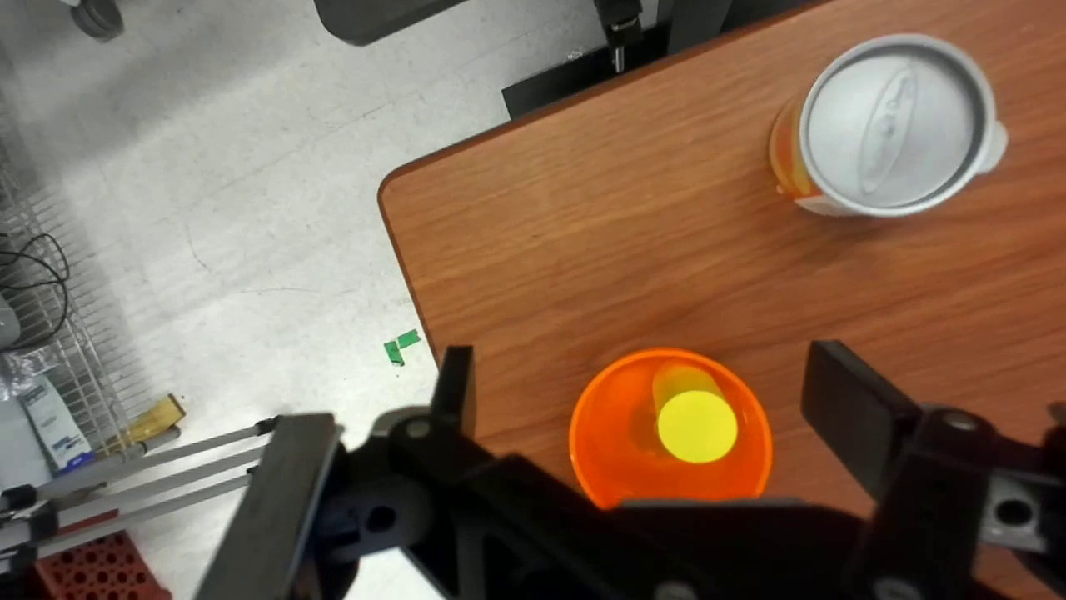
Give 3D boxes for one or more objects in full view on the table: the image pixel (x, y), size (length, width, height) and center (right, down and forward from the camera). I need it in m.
- can with grey lid: [896, 125]; [0.085, 0.065, 0.065]; [0.143, -0.069, 0.252] m

